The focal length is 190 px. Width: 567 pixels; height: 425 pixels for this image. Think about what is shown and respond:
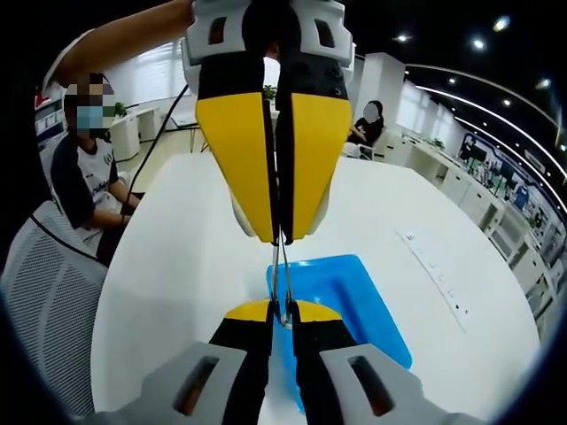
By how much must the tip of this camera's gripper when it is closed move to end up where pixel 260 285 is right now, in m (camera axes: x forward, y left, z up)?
(0.112, 0.037, -0.030)

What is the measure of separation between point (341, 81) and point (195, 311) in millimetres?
249

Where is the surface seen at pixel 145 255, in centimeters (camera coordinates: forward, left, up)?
(23.3, 22.0, -6.1)

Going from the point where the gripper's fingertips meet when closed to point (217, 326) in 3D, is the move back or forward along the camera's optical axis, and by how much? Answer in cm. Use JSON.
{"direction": "forward", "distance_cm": 5.5}

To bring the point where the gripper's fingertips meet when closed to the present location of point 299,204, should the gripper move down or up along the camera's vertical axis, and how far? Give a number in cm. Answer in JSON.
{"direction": "up", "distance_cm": 6.6}

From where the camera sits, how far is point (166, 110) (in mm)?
3028

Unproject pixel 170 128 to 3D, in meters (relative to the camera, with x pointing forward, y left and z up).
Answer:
(3.409, 2.653, 2.046)

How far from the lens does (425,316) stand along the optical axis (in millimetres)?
205

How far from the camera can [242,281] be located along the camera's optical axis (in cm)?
23.8

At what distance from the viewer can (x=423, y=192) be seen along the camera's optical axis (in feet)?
2.010

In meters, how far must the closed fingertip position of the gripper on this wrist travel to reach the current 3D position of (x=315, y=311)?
0.042

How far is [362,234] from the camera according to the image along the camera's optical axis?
0.351 metres

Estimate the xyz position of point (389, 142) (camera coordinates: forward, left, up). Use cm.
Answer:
(335.2, -224.5, 159.0)

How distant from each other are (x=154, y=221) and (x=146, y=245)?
6.3 centimetres

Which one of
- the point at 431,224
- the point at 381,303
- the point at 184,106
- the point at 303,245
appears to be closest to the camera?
the point at 381,303

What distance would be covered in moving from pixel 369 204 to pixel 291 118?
456mm

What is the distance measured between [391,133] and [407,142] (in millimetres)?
599

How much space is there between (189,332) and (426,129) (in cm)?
619.5

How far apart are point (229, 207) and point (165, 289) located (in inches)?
8.01

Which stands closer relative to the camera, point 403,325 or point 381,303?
point 381,303

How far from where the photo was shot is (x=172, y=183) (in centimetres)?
40.6

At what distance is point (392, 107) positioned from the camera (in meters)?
3.298

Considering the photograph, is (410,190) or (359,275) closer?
(359,275)

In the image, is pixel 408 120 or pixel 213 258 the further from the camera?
pixel 408 120

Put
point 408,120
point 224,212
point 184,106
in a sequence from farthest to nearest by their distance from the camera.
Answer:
1. point 408,120
2. point 184,106
3. point 224,212

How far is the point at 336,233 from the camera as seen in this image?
1.124 feet

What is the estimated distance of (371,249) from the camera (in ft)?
1.048
